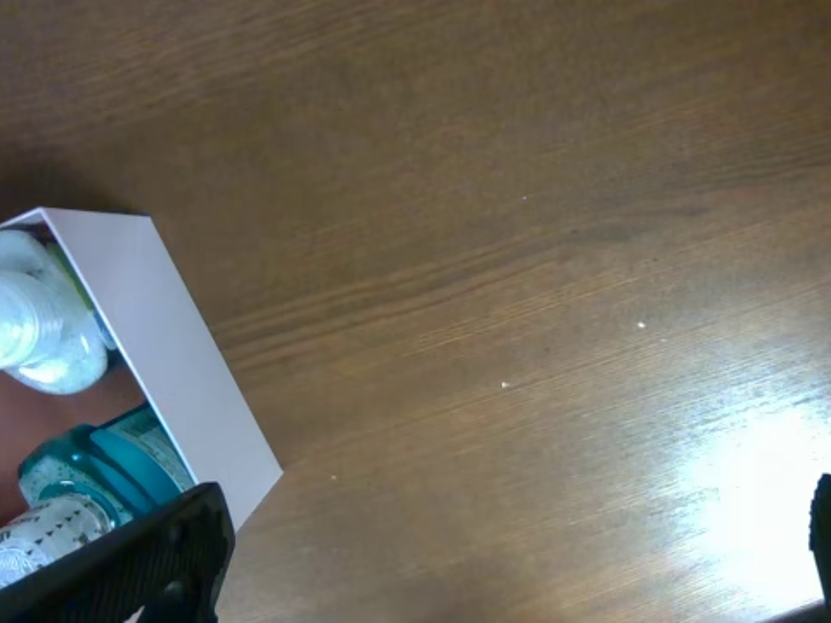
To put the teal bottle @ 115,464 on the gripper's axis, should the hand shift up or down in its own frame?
Shift down.
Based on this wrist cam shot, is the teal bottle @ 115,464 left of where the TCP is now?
Yes
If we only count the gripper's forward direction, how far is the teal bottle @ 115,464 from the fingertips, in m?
The teal bottle @ 115,464: 0.139 metres.
